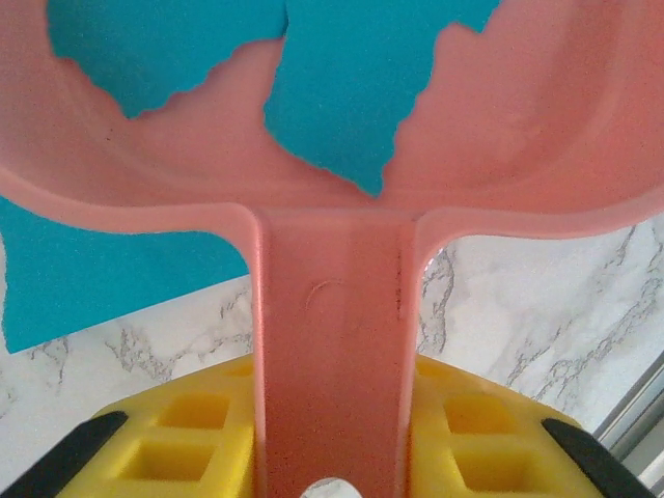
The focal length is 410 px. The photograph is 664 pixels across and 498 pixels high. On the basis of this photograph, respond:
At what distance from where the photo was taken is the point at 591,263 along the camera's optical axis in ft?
0.443

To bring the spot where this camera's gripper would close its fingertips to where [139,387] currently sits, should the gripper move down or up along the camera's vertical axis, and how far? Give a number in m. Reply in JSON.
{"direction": "down", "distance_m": 0.021}

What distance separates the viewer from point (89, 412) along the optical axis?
148mm

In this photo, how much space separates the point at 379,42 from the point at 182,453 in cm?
9.3

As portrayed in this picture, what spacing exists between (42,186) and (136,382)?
104 millimetres

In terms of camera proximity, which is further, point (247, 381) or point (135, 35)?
point (135, 35)

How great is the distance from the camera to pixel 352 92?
9.9cm

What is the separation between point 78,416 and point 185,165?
0.111 metres

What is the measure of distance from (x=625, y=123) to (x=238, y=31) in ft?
0.283

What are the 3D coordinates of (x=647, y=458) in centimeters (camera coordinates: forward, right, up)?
(18.3, 14.4, -9.6)

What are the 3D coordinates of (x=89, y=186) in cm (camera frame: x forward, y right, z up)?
(7.6, -4.6, 1.2)

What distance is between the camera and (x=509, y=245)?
0.428 feet

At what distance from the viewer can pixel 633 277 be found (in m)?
0.138

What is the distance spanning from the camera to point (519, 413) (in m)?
0.062

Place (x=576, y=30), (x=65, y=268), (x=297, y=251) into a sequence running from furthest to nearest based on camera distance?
(x=65, y=268) → (x=576, y=30) → (x=297, y=251)

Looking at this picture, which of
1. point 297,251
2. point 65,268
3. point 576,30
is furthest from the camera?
point 65,268

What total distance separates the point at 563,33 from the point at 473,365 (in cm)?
10.9

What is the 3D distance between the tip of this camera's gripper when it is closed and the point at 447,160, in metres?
0.059

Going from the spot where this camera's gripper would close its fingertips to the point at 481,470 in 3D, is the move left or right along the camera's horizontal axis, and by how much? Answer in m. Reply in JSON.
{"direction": "right", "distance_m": 0.020}

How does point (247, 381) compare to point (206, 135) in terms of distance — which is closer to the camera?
point (247, 381)

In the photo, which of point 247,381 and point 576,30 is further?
point 576,30

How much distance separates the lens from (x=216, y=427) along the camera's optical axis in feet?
0.220

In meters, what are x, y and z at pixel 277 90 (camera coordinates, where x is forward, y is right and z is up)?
(0.099, -0.013, 0.038)

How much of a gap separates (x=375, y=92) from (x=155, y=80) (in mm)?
53

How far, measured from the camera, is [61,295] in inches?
4.86

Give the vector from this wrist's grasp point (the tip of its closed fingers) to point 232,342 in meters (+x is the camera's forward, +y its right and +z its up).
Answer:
(0.044, -0.034, -0.003)

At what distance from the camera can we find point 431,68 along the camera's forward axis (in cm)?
9.9
